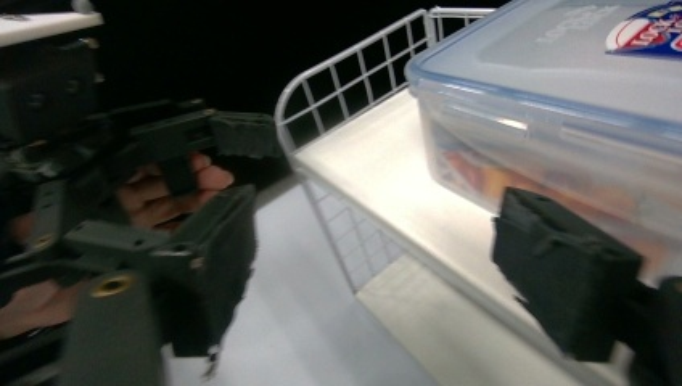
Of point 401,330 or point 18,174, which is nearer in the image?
point 18,174

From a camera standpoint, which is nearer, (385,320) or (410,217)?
(410,217)

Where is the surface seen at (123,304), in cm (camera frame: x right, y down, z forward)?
(-3.6, 1.9, 5.8)

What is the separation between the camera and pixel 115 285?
0.210 feet

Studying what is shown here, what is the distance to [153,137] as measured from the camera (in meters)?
0.18

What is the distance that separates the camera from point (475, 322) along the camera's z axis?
319mm

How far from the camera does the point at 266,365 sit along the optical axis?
0.35 m

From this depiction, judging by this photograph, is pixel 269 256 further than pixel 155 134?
Yes

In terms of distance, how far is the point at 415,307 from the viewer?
34.6 cm

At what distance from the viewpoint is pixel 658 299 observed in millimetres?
62

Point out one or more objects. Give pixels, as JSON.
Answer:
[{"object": "box", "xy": [563, 121]}]

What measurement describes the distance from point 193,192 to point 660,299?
0.21 m

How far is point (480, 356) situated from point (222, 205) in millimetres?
292

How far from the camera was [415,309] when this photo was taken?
13.58 inches

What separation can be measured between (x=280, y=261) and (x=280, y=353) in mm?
123

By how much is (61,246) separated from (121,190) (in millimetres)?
92

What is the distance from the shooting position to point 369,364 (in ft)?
1.07

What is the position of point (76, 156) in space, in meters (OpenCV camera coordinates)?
(-0.120, -0.016, 0.158)
